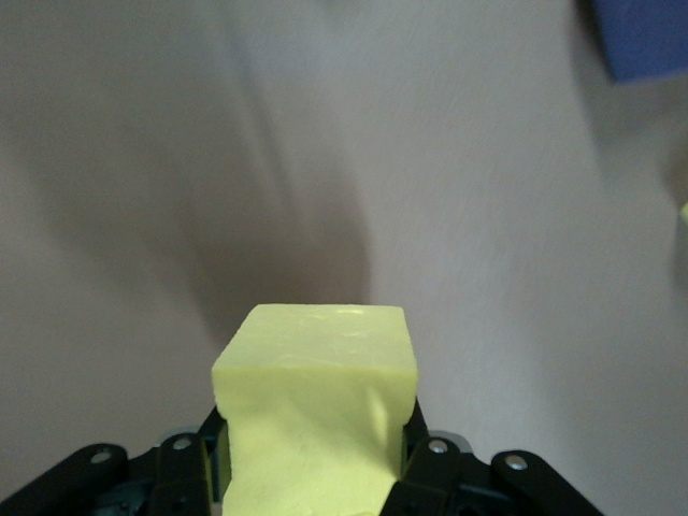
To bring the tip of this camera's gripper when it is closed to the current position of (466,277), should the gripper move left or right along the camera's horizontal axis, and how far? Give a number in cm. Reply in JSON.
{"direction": "right", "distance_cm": 7.0}

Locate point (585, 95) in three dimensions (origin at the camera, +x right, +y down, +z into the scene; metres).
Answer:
(0.107, -0.075, 0.186)

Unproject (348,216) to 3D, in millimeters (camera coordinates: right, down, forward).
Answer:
(1, -22, 200)

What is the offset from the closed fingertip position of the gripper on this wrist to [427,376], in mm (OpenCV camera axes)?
(53, -1, 59)

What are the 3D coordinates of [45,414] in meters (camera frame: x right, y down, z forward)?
(-0.166, 0.083, 0.227)

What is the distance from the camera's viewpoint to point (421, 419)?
0.133 m

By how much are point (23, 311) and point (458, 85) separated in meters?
0.240

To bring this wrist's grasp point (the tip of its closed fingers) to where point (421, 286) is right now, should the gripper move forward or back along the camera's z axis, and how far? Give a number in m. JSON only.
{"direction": "forward", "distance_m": 0.045}

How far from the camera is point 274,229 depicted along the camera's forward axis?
0.201 meters

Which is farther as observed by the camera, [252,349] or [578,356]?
[578,356]

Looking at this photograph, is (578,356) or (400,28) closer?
(400,28)

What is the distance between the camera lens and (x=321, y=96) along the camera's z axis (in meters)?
0.185

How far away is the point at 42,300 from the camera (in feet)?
0.686

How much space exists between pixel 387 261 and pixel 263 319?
7.5 centimetres

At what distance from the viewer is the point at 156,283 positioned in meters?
0.208

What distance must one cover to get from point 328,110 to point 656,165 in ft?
0.512

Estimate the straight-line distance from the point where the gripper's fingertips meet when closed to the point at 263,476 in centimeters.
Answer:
3.7

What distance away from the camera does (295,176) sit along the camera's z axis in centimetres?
19.4

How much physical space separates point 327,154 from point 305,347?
9.7 cm

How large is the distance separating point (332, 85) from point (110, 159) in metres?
0.108

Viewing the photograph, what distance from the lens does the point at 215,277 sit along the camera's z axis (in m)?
0.207

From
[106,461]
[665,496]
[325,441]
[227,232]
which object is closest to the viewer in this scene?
[106,461]

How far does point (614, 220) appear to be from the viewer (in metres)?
0.202

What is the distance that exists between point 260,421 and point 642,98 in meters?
0.210

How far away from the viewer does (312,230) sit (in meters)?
0.201

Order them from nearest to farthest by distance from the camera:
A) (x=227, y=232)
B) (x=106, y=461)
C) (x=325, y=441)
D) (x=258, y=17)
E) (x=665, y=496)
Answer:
(x=106, y=461)
(x=325, y=441)
(x=258, y=17)
(x=227, y=232)
(x=665, y=496)

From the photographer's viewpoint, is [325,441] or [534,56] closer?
[325,441]
